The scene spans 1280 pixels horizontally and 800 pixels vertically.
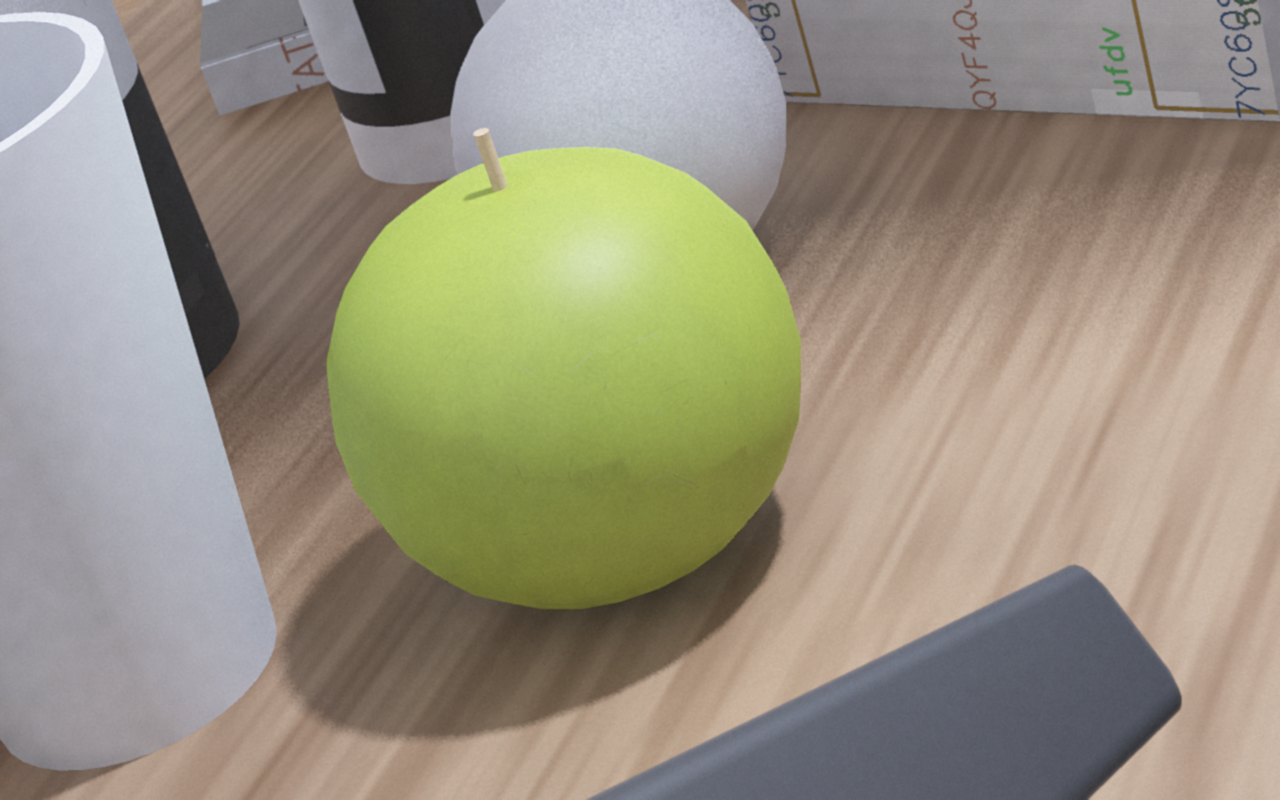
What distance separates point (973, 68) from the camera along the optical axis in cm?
58.5

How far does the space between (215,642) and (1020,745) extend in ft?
0.829

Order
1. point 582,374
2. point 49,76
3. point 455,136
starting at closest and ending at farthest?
1. point 582,374
2. point 49,76
3. point 455,136

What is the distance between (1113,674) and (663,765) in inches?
1.94

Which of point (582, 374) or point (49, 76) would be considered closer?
point (582, 374)

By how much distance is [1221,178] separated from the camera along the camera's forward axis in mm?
537

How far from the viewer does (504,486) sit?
431 mm

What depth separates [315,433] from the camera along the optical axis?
0.552 m

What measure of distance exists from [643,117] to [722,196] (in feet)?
0.077

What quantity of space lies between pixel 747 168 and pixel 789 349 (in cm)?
8.9

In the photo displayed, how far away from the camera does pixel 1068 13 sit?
563 mm

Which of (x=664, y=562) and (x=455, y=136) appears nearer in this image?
(x=664, y=562)

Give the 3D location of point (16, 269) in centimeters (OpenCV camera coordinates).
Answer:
(-9.4, -2.0, 42.2)

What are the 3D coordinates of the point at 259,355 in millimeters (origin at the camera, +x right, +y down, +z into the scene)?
(-80, -9, 589)

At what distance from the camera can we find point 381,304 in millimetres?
442

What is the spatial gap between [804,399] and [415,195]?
0.157 m

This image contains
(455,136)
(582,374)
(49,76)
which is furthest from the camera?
(455,136)

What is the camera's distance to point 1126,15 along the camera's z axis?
55.5cm

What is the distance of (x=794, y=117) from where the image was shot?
24.20 inches

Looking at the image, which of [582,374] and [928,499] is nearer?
[582,374]

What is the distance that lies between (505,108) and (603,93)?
0.066 ft

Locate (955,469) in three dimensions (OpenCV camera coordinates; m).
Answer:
(0.054, 0.012, 0.476)

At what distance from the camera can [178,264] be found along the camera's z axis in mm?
579
